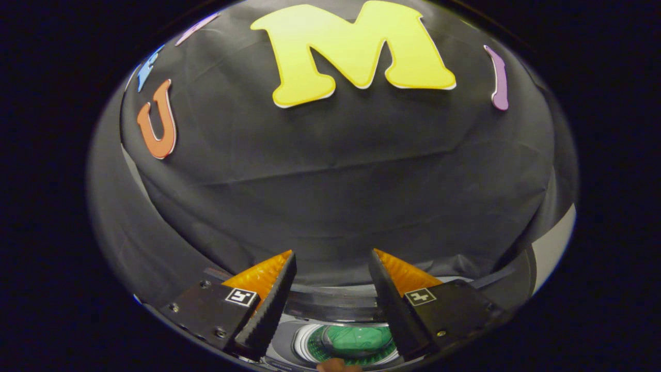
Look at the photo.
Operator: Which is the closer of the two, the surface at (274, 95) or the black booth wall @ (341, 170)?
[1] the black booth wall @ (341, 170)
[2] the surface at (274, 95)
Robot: [2]
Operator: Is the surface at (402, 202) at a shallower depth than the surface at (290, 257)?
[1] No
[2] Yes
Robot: [1]
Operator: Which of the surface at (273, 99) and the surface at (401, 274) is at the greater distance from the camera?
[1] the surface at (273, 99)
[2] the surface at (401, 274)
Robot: [1]
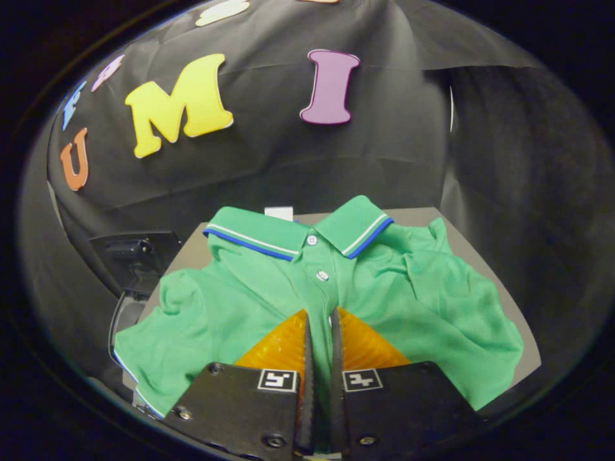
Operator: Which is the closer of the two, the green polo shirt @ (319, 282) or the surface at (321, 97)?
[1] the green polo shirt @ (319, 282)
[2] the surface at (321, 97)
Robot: [1]
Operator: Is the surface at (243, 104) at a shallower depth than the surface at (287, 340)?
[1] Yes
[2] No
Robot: [2]
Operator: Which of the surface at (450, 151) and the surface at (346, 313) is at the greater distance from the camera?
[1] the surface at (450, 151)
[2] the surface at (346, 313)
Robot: [1]
